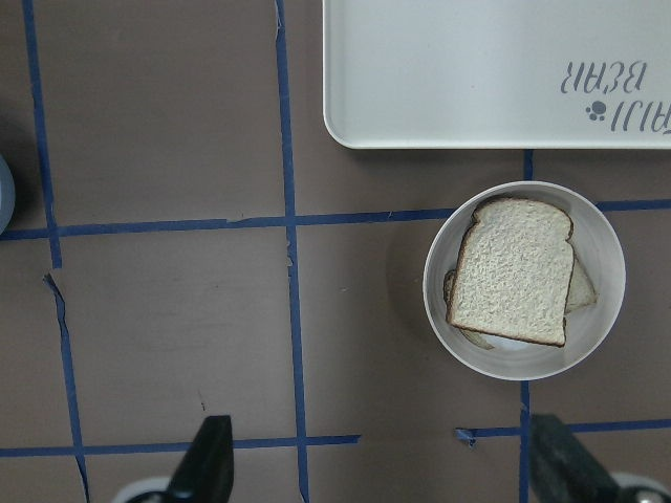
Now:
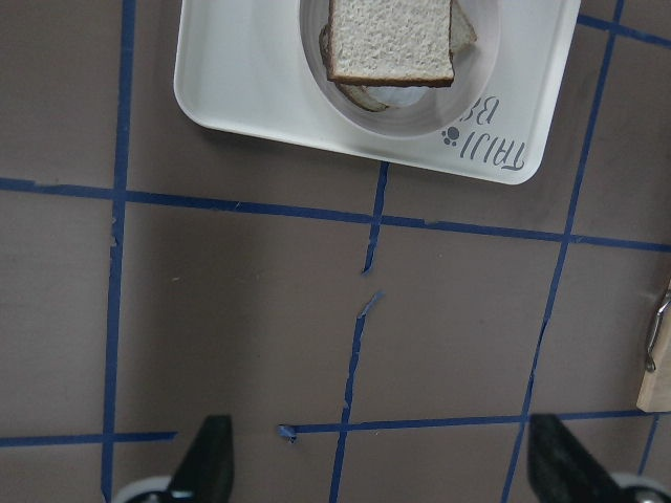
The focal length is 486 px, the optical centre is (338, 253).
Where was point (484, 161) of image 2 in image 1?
[644, 133]
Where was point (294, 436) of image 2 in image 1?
[472, 439]
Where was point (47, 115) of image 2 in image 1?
[230, 163]
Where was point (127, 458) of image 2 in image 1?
[319, 459]
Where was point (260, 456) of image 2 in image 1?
[442, 460]
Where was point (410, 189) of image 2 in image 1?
[562, 174]
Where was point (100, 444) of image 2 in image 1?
[295, 447]
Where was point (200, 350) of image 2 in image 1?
[373, 355]
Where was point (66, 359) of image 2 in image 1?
[262, 369]
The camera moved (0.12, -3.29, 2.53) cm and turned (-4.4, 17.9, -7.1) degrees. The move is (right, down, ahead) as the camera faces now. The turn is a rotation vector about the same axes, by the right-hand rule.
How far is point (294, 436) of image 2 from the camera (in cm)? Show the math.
In image 1: (472, 439)
Lens distortion: small
With the camera's turn undone = (472, 439) rotated by (4.4, -17.9, 7.1) degrees = (296, 398)
Parallax in y = 398 - 436 = -38 px
Pixels from centre = 398 - 253 = 145 px
Depth = (focal length * move down - pixels from centre * move ahead) / parallax = (486 * (-3.29) - 145 * 2.53) / (-38) = (-1598.94 - 366.85) / (-38) = -1965.79 / (-38) = 51.7 cm
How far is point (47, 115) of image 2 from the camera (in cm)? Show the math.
In image 1: (230, 163)
Lens distortion: small
With the camera's turn undone = (230, 163) rotated by (4.4, -17.9, 7.1) degrees = (66, 84)
Parallax in y = 84 - 115 = -31 px
Pixels from centre = 84 - 253 = -169 px
Depth = (focal length * move down - pixels from centre * move ahead) / parallax = (486 * (-3.29) - (-169) * 2.53) / (-31) = (-1598.94 - (-427.57)) / (-31) = -1171.37 / (-31) = 37.8 cm
